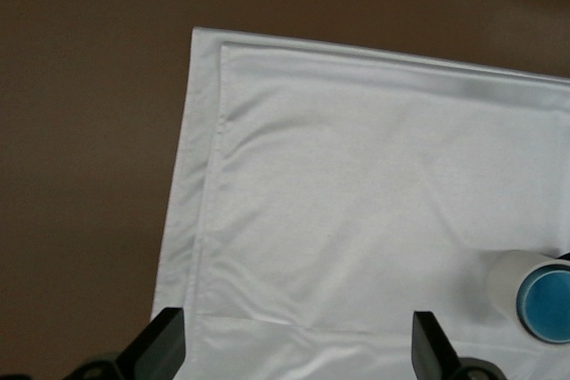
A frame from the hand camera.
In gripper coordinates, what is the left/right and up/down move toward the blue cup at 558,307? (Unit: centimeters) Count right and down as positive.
[26.1, 9.3]

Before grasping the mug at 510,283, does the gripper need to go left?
no

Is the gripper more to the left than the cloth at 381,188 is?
yes

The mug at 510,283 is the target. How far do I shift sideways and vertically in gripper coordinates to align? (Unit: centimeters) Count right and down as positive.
[21.8, 7.4]

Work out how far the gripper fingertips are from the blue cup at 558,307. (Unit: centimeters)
36.8

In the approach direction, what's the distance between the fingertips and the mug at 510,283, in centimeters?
26.2

